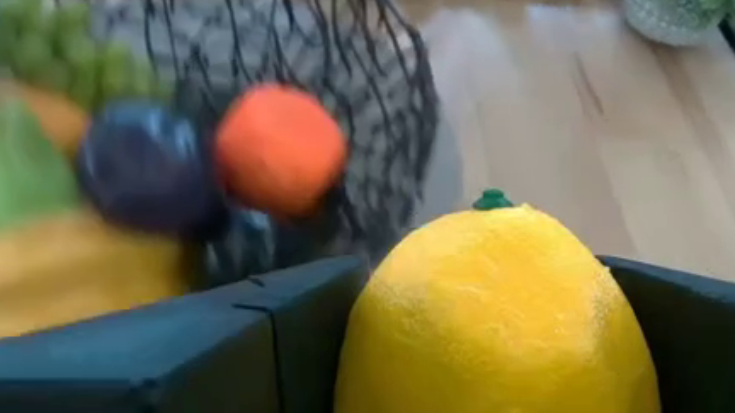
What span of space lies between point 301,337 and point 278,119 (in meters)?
0.26

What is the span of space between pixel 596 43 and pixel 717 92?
11.8cm

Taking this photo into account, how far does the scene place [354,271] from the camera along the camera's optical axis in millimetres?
96

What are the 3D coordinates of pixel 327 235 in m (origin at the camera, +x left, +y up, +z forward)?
(0.023, -0.017, 0.343)

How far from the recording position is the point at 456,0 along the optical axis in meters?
0.52

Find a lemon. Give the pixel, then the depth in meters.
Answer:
(492, 342), 0.075 meters

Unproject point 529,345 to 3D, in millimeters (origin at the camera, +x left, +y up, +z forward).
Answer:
(-22, -19, 74)

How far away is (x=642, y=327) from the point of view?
8.8 centimetres

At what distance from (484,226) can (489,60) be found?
42.0 cm

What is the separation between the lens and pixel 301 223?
0.34 metres

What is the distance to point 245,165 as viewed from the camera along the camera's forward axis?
316 millimetres

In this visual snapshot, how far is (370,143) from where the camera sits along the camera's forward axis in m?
0.36

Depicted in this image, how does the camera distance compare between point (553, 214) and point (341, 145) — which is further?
point (553, 214)

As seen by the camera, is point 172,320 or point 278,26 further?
point 278,26

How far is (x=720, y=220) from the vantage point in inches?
15.44

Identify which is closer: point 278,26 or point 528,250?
point 528,250

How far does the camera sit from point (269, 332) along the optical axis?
0.06 metres

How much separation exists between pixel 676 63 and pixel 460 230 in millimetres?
501
